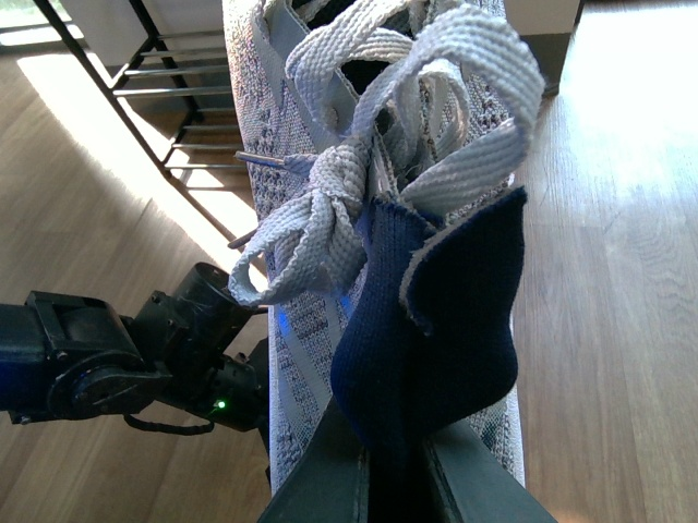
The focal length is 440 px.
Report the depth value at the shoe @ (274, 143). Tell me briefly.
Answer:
Somewhere near 0.144 m.
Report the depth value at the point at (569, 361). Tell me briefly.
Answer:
Somewhere near 0.563 m.
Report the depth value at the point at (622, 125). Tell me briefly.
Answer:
Somewhere near 0.788 m.
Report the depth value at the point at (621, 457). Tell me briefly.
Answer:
Somewhere near 0.491 m.
